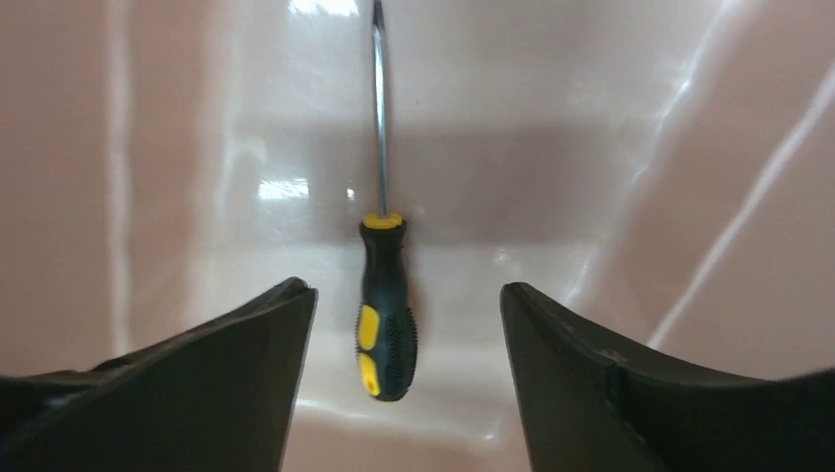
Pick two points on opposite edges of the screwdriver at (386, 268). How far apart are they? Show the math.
Actual span ≈ 13.6 cm
Endpoints: (386, 39), (386, 401)
Apparent span = 401 − 39 = 362 px
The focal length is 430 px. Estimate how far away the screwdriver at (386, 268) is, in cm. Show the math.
Distance = focal length × actual span ÷ apparent span = 430 × 13.6 ÷ 362 = 16.2 cm
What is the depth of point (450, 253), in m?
0.17
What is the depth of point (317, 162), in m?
0.15
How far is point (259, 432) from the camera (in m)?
0.10
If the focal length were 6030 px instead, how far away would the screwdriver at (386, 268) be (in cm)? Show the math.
Distance = focal length × actual span ÷ apparent span = 6030 × 13.6 ÷ 362 = 226.5 cm
